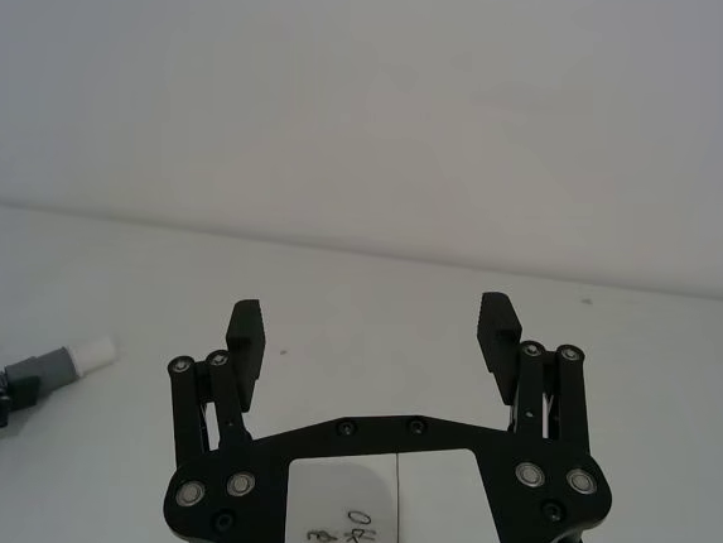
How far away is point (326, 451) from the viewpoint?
0.373 feet

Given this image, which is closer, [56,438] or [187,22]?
[56,438]

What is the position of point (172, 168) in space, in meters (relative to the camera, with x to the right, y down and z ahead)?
(-0.192, -0.105, 0.498)

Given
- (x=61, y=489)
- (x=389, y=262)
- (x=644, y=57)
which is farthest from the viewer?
(x=389, y=262)

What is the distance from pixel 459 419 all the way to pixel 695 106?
31.4 cm

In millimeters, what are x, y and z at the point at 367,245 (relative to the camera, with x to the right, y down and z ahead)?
(6, -27, 508)

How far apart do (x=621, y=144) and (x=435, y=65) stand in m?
0.171

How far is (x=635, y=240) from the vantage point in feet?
1.516

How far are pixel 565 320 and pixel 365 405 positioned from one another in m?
0.200

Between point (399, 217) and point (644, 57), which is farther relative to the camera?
point (399, 217)

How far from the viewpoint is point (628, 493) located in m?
0.292

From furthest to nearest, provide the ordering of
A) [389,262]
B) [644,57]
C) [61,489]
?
[389,262] > [644,57] > [61,489]

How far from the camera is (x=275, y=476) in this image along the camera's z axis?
0.358 ft

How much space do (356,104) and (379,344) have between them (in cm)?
21.1

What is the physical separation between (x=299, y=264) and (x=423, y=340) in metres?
0.147

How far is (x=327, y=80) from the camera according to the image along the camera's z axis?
16.86 inches

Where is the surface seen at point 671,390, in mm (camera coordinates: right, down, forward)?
(226, 87, 363)

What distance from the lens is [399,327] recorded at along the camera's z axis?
0.402m

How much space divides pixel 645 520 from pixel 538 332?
157 mm

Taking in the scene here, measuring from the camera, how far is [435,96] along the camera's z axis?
0.421 metres

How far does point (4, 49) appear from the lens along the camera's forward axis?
1.486 ft

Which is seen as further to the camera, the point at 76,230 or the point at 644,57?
the point at 76,230

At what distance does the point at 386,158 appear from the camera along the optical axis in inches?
18.04
